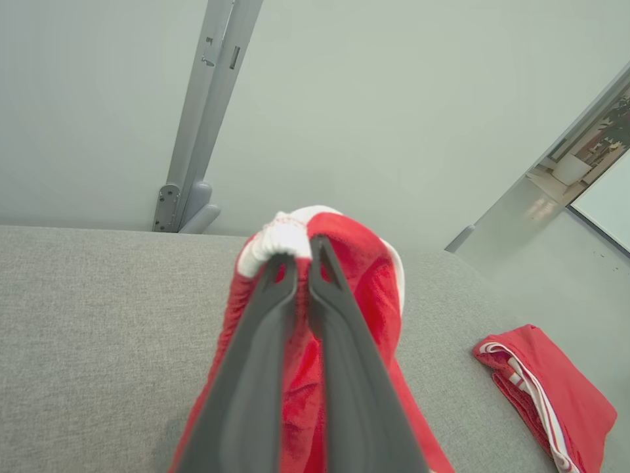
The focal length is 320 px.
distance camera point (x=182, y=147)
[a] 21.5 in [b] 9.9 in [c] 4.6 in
a
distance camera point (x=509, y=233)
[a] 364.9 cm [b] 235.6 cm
b
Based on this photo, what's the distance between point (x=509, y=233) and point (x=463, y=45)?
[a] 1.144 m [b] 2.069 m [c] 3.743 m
b
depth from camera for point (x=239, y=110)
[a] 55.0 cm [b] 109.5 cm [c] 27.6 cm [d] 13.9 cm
a
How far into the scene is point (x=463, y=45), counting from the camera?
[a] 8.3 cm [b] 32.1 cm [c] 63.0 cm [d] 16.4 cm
c
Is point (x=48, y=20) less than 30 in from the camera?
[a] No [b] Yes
b
